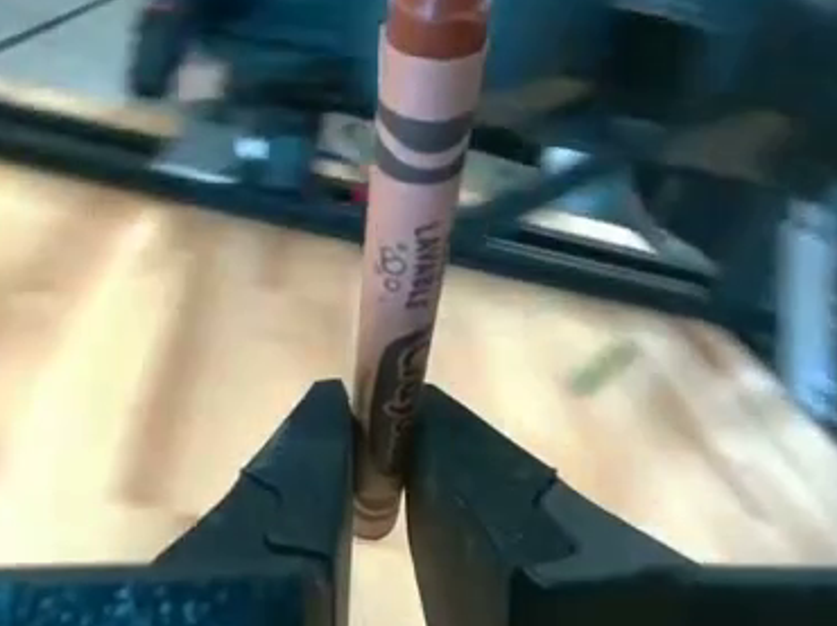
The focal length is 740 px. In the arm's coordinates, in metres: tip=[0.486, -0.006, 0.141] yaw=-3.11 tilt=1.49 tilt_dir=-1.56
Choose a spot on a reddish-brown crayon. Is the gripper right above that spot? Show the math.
Reddish-brown crayon: pixel (412, 170)
Spot straight below the gripper: below the picture
Gap right in the picture ≈ -0.011 m
Gap up in the picture ≈ -0.021 m (measured in the arm's xy plane; from this camera angle, the point appears above the landing spot)
Picture right, in the arm's axes = (cos(yaw), sin(yaw)) = (cos(-3.11), sin(-3.11)) = (-1.000, -0.032)
Picture up, in the arm's axes = (-sin(yaw), cos(yaw)) = (0.032, -1.000)
Move = gap right · picture right + gap up · picture up = -0.011 · (-1.000, -0.032) + (-0.021) · (0.032, -1.000) = (0.010, 0.021) m
Target = tip + move = (0.486, -0.006) + (0.010, 0.021) = (0.496, 0.015) m
Distance to move = √(0.010² + 0.021²) = 0.023 m
Lined up (within 0.02 m)? 0.023 ≥ 0.02, so no
